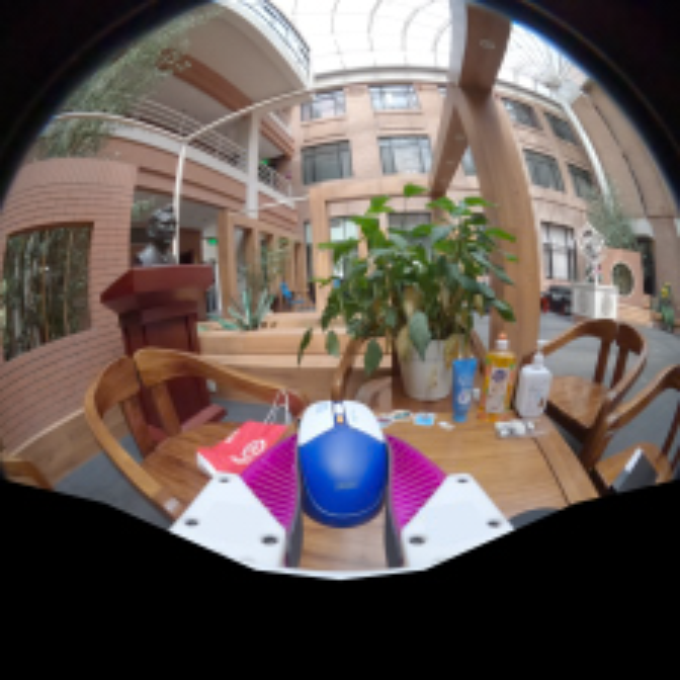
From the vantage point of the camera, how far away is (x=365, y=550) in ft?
0.907

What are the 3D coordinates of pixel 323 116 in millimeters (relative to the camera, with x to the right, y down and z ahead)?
(-584, -7550, 6583)

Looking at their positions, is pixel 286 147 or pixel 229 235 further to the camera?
pixel 286 147

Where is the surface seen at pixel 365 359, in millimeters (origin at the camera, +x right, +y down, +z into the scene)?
(96, 78, 1001)

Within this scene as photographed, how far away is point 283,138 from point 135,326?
8531mm

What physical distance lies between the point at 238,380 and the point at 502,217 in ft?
5.724

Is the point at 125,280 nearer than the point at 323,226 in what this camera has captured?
Yes

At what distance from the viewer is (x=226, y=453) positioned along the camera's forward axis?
711 mm

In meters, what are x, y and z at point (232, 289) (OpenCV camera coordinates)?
(-2.334, -1.062, 5.341)

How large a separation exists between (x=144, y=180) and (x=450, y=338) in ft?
17.461

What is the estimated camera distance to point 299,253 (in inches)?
317.07

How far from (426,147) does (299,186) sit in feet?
14.097

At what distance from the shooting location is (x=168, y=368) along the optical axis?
89.9cm

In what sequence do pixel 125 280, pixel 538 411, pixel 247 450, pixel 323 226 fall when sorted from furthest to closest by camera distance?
1. pixel 323 226
2. pixel 125 280
3. pixel 247 450
4. pixel 538 411

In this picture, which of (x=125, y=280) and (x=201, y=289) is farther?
(x=201, y=289)

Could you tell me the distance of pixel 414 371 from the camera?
3.421 ft

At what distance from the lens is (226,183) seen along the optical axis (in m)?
5.065

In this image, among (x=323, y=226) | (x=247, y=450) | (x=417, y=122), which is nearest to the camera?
(x=247, y=450)

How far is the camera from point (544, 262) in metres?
5.996

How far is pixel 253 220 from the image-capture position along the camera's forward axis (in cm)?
572.0

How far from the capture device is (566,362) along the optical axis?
7.385 feet

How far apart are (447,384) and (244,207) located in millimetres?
6657

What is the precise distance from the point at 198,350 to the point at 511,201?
231.6 cm
